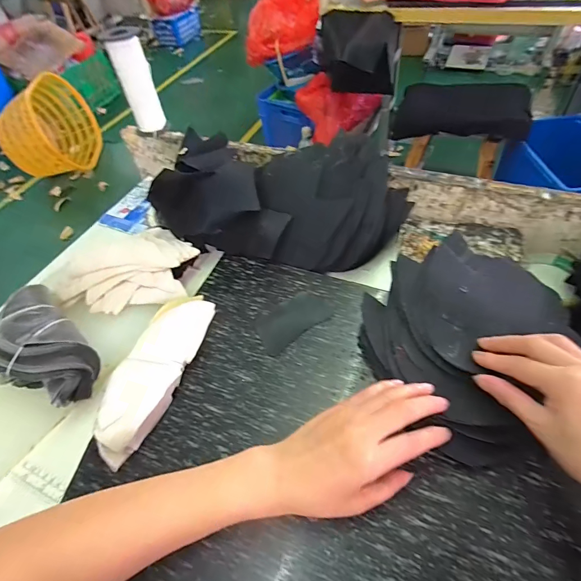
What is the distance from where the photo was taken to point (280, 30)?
1562mm

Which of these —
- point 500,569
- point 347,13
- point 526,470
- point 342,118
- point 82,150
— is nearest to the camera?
point 500,569

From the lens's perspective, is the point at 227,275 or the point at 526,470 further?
the point at 227,275

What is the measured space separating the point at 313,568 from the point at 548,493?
20.8 cm

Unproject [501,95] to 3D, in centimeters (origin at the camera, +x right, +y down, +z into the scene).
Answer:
(65.9, -61.0, 111.5)

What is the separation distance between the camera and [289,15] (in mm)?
1568

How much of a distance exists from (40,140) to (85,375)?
2131 millimetres

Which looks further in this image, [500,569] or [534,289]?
[534,289]

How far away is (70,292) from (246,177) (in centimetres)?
27.9

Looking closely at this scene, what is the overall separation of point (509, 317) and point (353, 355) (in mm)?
162

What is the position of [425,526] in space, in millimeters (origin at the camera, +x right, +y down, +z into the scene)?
(112, 197, 297)

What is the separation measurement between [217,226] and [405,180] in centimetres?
26.6

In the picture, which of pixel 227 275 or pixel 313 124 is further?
pixel 313 124

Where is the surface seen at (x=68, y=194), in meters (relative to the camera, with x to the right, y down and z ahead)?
(-1.275, -0.553, 2.047)

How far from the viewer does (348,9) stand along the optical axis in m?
1.296

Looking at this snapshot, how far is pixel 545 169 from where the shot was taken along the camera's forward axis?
1052 mm

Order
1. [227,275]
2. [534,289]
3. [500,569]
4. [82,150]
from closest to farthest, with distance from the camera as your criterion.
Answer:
1. [500,569]
2. [534,289]
3. [227,275]
4. [82,150]

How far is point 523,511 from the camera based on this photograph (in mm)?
298

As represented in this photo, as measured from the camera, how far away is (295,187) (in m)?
0.471

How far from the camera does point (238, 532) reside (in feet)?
1.011

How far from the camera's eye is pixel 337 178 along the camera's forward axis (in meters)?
0.457

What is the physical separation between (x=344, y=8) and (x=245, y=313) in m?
1.385

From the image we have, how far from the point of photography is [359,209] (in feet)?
1.487
